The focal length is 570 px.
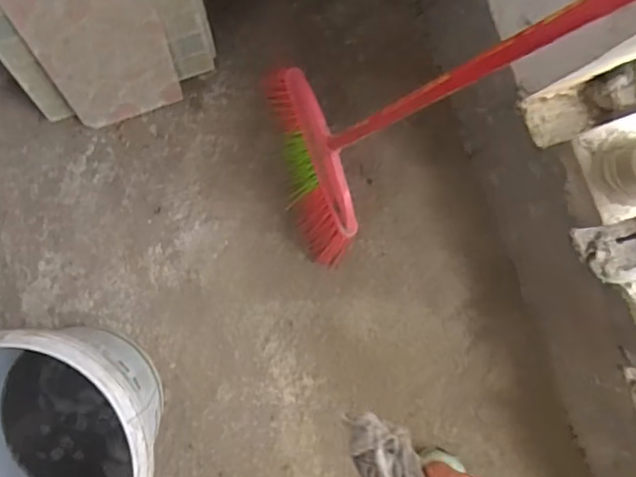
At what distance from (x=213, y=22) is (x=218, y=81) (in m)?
0.119

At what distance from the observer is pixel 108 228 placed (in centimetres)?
98.0

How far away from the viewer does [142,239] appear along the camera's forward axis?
0.983 m

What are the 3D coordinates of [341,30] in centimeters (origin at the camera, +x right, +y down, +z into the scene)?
(4.0, -37.9, 103.3)

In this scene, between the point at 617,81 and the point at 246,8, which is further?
the point at 246,8

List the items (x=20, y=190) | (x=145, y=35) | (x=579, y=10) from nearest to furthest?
(x=579, y=10) → (x=145, y=35) → (x=20, y=190)

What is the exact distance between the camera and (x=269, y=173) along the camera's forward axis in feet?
3.306

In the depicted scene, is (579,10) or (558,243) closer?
(579,10)

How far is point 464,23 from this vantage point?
924 millimetres

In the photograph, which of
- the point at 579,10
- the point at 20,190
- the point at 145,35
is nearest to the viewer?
the point at 579,10

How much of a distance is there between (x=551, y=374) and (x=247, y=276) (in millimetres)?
546

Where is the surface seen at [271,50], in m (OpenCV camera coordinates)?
(-0.085, -0.334, 0.995)

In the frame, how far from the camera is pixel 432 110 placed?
107.9 cm

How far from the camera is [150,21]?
81.4 centimetres

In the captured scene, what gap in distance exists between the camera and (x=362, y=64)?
3.412 ft

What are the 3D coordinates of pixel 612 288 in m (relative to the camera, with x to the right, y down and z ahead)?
(0.396, 0.067, 0.835)

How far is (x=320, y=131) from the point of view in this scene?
898 mm

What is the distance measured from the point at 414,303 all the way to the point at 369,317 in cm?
8.2

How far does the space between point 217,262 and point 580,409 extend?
655 millimetres

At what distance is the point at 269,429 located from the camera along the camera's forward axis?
100.1 cm

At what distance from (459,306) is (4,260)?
0.812 meters

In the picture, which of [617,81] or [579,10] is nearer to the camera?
[579,10]

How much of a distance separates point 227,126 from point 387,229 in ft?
1.116
